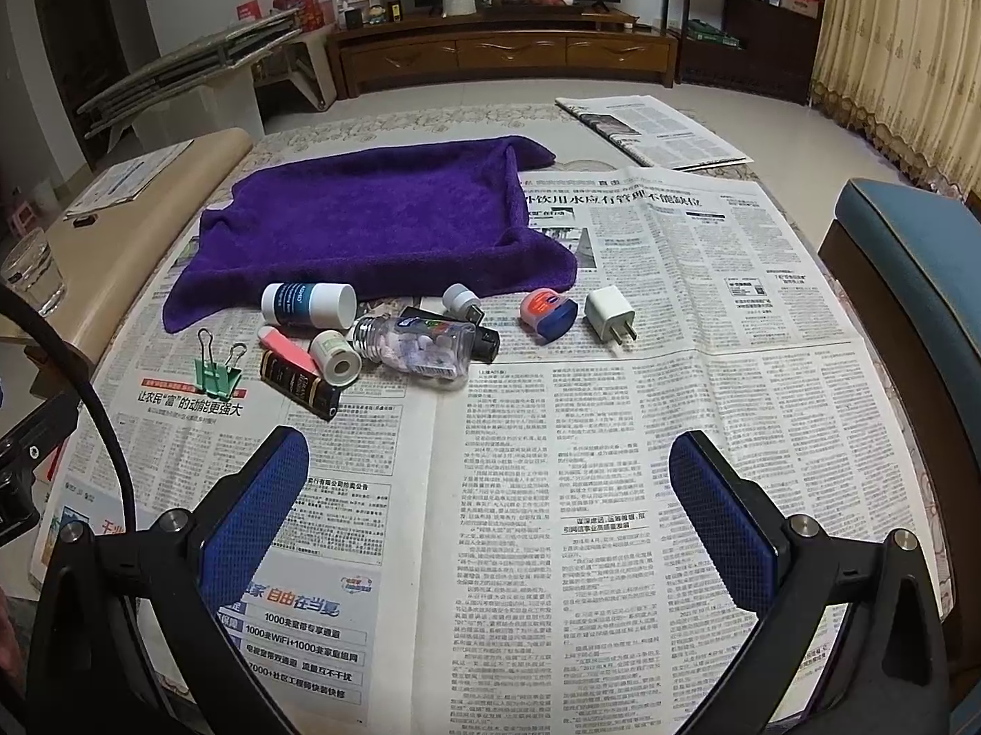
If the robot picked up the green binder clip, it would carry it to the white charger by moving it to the right in the frame.
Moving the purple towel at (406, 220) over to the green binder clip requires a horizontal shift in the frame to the left.
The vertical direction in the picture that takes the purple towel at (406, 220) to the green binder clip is down.
